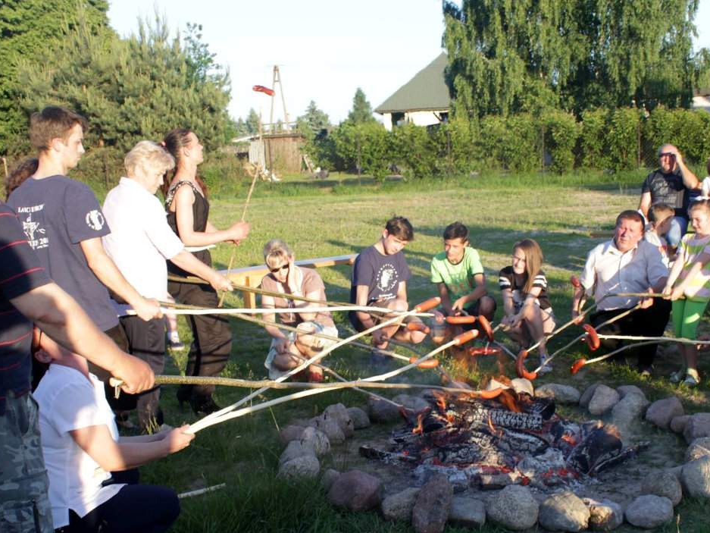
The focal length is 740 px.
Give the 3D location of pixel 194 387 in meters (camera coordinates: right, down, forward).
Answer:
(-1.16, 0.87, 5.34)

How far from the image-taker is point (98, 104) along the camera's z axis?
27.4 metres

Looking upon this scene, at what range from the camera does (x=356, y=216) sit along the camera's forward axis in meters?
18.4

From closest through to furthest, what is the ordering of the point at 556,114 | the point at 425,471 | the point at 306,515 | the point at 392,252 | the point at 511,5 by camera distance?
the point at 306,515 < the point at 425,471 < the point at 392,252 < the point at 556,114 < the point at 511,5

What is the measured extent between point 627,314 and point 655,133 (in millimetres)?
20056

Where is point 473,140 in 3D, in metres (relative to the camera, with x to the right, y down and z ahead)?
(4.24, -4.48, 26.47)

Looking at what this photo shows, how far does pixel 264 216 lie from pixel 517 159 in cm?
1080

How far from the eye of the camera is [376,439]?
4880 mm

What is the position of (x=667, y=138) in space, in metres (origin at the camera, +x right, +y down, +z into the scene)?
(9.98, -4.10, 23.82)

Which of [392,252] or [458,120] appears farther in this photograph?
[458,120]

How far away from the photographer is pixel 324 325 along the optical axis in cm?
630

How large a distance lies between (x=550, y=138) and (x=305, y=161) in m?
14.1

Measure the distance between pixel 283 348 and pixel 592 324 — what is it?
2.71m

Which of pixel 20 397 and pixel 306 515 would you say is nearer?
pixel 20 397

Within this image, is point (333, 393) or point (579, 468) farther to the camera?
point (333, 393)

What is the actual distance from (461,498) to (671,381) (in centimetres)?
265

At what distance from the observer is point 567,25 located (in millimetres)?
31779

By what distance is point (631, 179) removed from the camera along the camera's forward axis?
23150 mm

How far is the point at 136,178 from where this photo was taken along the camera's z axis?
459cm

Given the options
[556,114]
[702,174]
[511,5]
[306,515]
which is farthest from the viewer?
[511,5]

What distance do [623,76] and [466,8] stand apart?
739cm

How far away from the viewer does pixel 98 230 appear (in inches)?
156

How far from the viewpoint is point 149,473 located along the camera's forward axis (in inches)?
165
